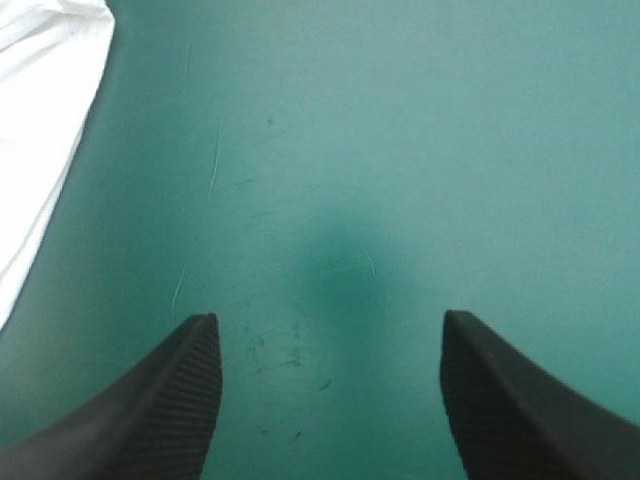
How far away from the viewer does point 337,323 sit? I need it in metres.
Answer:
Looks like 0.30m.
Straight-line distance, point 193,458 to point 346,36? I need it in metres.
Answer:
Around 0.25m.
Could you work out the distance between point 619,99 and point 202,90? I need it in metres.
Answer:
About 0.24m apart.
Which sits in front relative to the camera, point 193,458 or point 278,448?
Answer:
It looks like point 193,458 is nearer.
